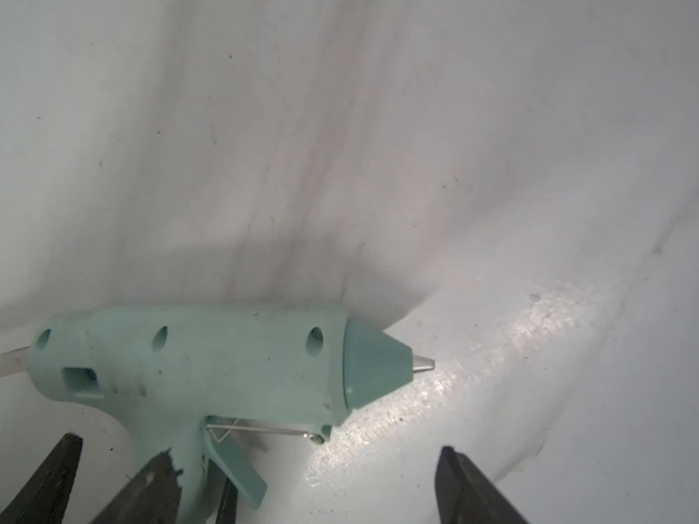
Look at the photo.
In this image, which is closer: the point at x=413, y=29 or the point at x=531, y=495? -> the point at x=413, y=29
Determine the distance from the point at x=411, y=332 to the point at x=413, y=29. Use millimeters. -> 102 mm
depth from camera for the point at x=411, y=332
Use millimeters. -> 152 mm
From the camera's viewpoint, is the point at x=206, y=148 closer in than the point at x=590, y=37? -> no
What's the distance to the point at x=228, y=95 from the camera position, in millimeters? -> 135 mm
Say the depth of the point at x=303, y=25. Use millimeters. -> 126 mm
